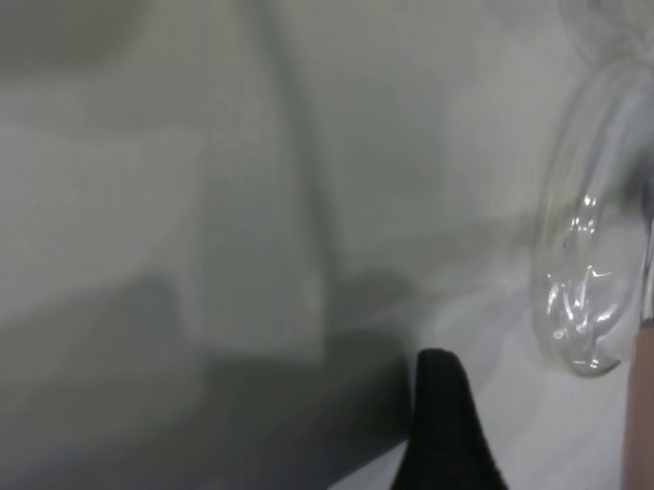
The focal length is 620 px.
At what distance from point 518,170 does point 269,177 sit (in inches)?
3.07

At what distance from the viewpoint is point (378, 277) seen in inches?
4.70

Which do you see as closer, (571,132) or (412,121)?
(412,121)

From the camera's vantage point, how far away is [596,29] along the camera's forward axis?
160 millimetres

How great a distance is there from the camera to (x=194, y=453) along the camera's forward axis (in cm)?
9.5

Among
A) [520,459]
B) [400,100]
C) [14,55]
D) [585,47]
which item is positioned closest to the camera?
[14,55]

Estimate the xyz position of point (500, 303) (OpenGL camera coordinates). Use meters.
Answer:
(0.042, -0.013, -0.157)

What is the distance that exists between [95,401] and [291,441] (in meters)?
0.040

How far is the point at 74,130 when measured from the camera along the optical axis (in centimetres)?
7.2

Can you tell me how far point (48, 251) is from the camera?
74mm

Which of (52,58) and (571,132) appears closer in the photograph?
(52,58)

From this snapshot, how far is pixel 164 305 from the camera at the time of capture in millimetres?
86

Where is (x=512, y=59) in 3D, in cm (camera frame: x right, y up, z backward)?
(3.9, 4.2, -13.9)

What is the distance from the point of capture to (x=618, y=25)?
0.166m

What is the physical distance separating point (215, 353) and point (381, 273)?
0.127ft

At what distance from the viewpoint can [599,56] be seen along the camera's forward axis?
0.544 ft

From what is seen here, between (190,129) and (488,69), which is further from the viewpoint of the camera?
(488,69)

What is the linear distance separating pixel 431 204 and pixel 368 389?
0.129ft

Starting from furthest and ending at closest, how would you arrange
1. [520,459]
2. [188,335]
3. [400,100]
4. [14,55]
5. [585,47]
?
1. [520,459]
2. [585,47]
3. [400,100]
4. [188,335]
5. [14,55]

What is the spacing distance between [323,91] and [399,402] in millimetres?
68

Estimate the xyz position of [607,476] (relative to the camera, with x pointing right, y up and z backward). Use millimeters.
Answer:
(109, -89, -251)

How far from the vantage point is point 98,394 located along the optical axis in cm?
8.2

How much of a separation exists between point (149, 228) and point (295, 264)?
28 millimetres
